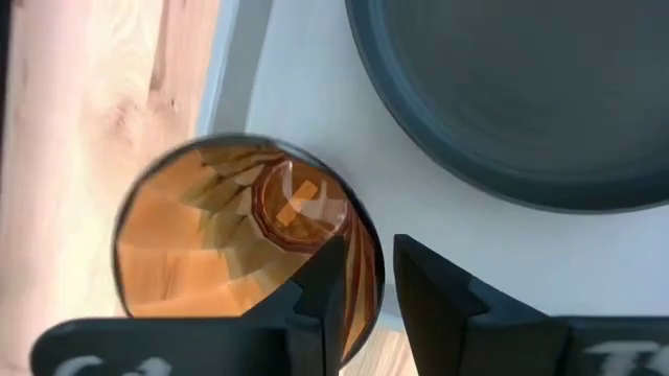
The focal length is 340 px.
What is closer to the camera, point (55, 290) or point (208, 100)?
point (208, 100)

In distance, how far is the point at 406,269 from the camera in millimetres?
88

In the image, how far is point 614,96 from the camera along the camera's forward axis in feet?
0.619

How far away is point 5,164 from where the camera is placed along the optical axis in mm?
233

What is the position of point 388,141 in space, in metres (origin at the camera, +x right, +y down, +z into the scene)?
(0.031, -0.031, 0.209)

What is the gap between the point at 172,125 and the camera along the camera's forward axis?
0.218 meters

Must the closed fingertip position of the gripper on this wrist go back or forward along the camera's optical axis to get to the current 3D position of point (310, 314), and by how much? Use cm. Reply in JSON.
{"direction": "back", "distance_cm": 5.0}

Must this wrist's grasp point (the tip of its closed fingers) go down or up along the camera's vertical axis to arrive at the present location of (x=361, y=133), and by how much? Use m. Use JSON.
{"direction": "up", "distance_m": 0.055}

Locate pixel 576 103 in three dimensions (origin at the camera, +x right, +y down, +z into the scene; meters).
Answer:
(0.136, -0.050, 0.191)

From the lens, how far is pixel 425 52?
0.634ft

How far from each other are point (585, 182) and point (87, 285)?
1.104 feet

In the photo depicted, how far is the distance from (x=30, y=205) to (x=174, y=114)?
0.129 meters

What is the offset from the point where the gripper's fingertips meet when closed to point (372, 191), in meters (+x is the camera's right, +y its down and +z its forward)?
(0.012, -0.019, 0.106)

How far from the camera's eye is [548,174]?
0.631 ft

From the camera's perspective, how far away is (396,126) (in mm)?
207

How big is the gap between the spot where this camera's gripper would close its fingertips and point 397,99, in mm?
106

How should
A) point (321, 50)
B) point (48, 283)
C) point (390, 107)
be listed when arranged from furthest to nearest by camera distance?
point (48, 283) → point (321, 50) → point (390, 107)

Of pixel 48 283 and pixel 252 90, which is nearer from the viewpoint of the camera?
pixel 252 90

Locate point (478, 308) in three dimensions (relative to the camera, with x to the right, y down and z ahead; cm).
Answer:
(2.6, 2.1, 6.1)

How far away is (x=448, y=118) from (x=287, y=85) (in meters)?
0.099

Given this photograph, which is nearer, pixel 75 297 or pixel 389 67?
pixel 389 67

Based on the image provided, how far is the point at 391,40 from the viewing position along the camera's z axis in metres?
0.188

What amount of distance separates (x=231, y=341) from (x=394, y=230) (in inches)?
7.48

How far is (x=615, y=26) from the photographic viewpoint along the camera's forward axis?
0.601 feet

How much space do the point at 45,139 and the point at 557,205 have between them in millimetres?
322

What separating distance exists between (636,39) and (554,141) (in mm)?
67

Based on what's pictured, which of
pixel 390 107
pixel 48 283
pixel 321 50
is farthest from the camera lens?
pixel 48 283
